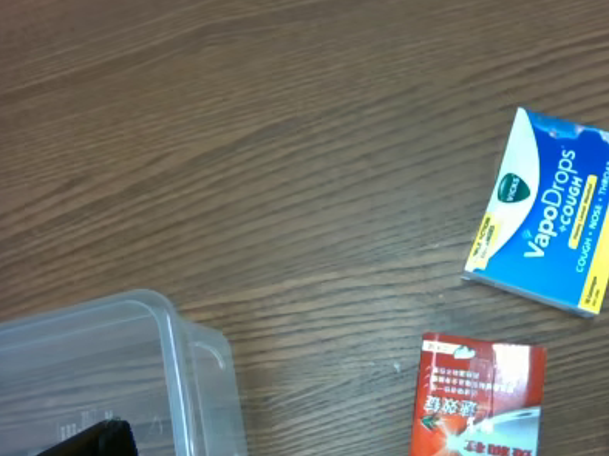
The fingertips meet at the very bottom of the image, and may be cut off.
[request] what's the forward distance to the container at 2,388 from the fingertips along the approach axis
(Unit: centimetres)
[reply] 21.3
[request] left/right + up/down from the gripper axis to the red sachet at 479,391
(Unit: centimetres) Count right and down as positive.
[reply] (6.3, 11.2)
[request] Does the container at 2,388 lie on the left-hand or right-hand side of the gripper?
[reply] left
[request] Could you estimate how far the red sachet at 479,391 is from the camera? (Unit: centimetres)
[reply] 28.3
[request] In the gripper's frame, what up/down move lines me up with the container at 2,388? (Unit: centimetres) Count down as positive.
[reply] 15.7
